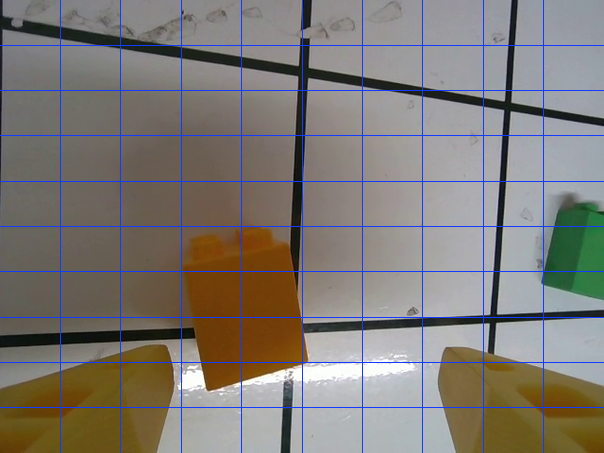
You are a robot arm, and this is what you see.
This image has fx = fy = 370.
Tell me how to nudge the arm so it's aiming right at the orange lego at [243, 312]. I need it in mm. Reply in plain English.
The lateral and vertical move bringing the gripper in line with the orange lego at [243, 312] is 18 mm left and 2 mm up.
